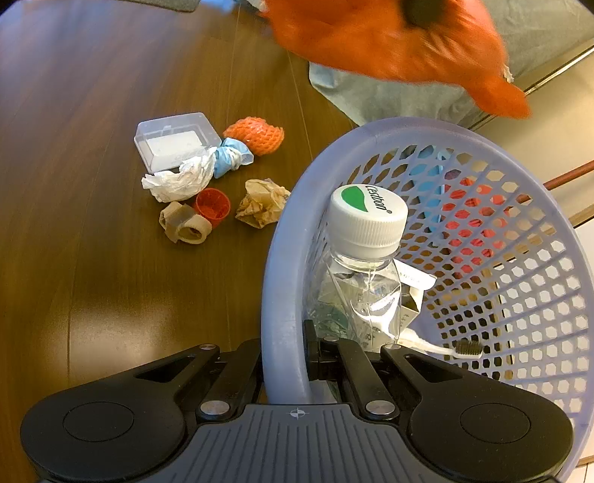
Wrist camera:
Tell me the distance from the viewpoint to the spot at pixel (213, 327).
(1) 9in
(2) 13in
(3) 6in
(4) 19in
(1)
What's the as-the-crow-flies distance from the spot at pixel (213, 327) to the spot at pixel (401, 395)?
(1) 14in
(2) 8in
(2)
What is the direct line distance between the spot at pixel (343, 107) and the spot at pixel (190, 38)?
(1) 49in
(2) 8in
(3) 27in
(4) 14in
(4)
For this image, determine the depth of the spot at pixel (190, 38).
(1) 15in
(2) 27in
(1)
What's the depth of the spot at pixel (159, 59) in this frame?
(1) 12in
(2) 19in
(1)
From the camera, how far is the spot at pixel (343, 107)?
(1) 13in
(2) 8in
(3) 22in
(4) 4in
(3)
